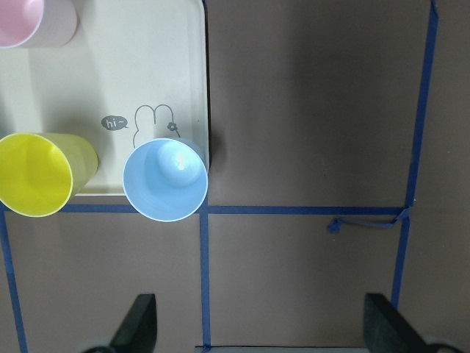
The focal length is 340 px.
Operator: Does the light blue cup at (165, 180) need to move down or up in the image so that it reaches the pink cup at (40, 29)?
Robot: up
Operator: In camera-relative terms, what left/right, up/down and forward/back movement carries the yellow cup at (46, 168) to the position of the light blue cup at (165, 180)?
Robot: right: 122 millimeters / down: 13 millimeters / forward: 20 millimeters
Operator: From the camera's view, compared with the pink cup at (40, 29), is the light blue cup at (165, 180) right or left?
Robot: right
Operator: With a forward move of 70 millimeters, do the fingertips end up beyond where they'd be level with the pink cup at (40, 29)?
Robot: no
